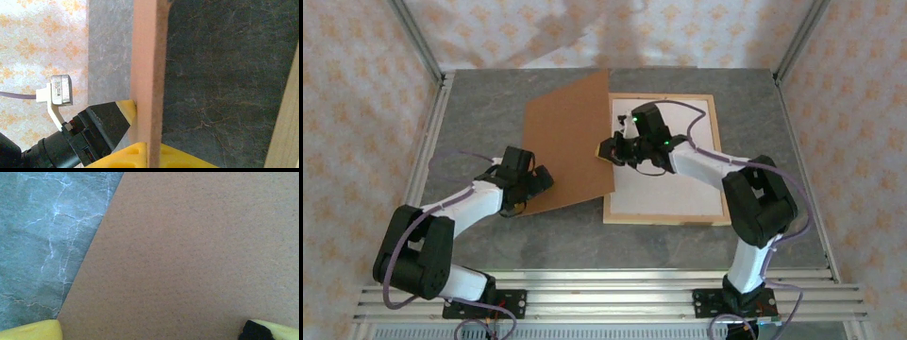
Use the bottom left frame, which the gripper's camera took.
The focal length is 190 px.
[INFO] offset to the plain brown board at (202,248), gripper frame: 0.026 m to the right; 0.032 m up; 0.025 m forward.
